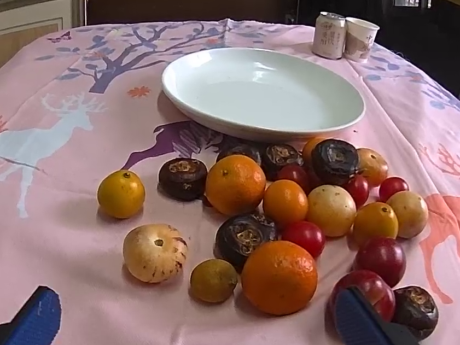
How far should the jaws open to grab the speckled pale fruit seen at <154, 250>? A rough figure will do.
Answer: Approximately 4 cm
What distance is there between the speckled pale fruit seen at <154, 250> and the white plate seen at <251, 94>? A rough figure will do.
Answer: Approximately 30 cm
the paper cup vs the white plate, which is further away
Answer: The paper cup
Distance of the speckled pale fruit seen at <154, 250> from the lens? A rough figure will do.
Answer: Approximately 20 cm
